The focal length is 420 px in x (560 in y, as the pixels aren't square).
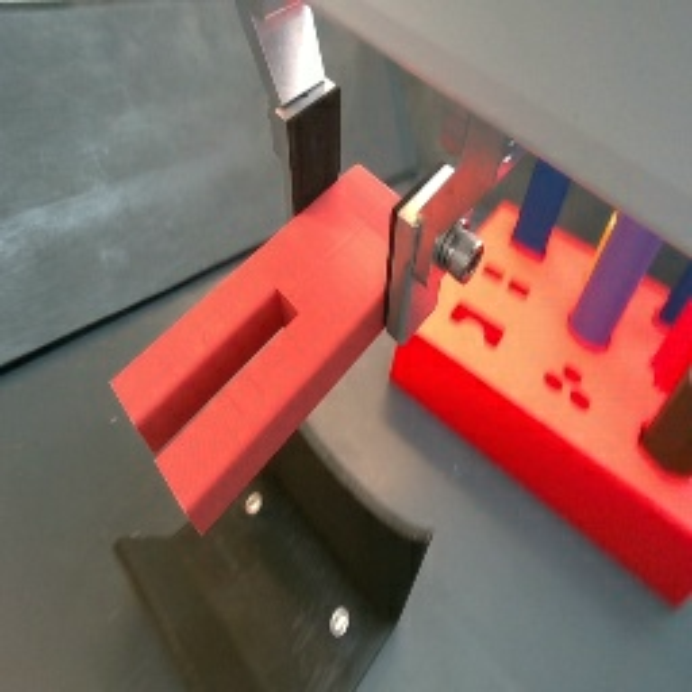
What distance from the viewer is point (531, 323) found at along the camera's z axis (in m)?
0.352

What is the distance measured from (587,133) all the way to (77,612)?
278 millimetres

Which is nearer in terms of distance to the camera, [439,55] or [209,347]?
[439,55]

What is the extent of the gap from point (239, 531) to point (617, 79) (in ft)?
0.827

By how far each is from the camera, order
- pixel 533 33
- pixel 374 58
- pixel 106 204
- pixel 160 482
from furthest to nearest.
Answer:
pixel 374 58, pixel 106 204, pixel 160 482, pixel 533 33

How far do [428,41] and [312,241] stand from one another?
76 mm

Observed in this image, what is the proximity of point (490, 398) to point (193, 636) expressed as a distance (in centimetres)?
22.2

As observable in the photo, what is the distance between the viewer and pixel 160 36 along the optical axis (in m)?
0.411

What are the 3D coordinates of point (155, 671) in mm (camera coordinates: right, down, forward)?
(-95, 127, 217)

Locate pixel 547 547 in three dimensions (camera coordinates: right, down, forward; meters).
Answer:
(0.144, 0.105, 0.289)

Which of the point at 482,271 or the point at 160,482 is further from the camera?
the point at 482,271

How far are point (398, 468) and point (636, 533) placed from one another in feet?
0.516

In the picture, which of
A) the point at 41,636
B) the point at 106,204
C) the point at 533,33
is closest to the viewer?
the point at 533,33

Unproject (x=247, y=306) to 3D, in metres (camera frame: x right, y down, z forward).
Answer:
(-0.029, -0.009, 0.134)

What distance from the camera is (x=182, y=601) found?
217mm

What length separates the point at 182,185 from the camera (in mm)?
404

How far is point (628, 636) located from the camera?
0.261 meters

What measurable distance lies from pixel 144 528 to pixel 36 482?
0.249 feet

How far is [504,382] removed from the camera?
0.305 metres

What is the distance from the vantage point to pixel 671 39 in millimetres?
52

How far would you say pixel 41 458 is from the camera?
0.277m

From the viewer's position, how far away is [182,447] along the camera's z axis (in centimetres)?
11.3

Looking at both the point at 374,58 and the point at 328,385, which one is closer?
the point at 328,385
